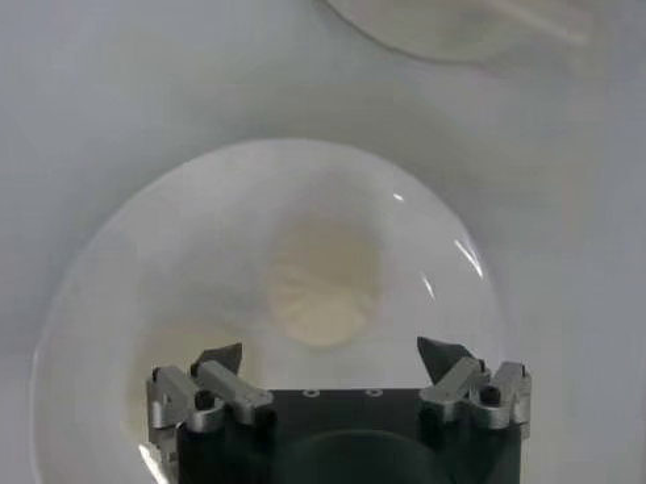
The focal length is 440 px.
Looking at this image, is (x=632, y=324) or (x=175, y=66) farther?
(x=632, y=324)

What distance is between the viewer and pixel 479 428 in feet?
0.482

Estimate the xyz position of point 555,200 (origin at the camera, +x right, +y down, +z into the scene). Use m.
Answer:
(0.201, -0.036, 0.379)

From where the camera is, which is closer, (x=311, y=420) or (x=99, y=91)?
(x=311, y=420)

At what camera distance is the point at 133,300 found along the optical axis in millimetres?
257

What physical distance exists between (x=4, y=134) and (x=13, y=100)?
21 millimetres

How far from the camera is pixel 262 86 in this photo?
296mm

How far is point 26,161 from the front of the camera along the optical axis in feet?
0.816

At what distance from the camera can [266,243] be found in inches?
11.27

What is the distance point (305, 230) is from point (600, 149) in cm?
29.3

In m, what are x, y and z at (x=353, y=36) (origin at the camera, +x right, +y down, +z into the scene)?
(0.022, -0.150, 0.319)

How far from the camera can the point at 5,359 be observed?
0.242 metres

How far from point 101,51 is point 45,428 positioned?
224 mm

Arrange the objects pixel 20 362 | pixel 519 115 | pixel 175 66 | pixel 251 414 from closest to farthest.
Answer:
pixel 251 414 → pixel 20 362 → pixel 175 66 → pixel 519 115

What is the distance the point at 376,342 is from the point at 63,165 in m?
0.235

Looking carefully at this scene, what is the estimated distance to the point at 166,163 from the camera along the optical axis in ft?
0.900

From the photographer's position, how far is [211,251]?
274 millimetres
